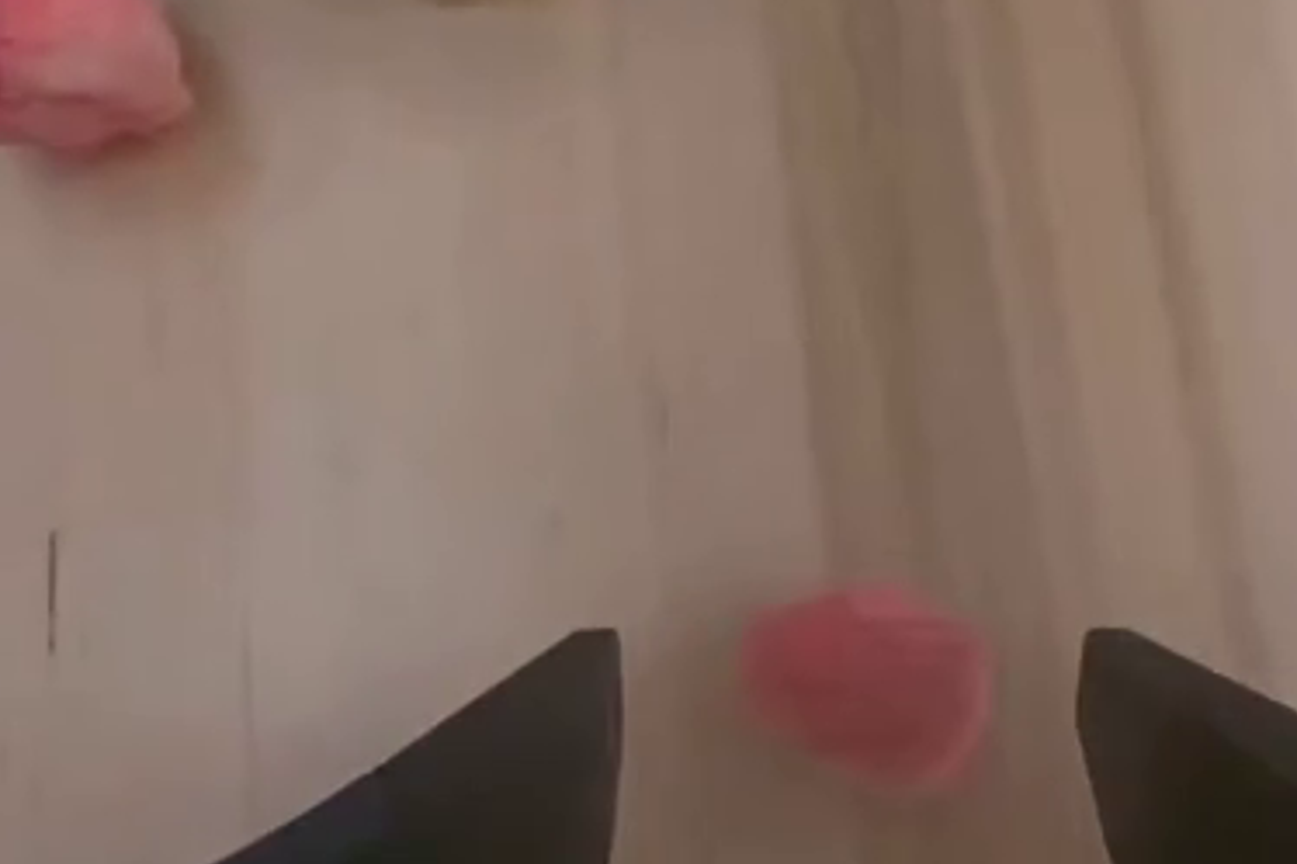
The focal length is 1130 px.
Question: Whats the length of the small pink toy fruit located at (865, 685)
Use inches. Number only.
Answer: 1.1

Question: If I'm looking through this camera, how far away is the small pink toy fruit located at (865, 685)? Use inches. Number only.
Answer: 4.6

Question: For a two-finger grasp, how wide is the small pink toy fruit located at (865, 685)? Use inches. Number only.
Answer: 0.8

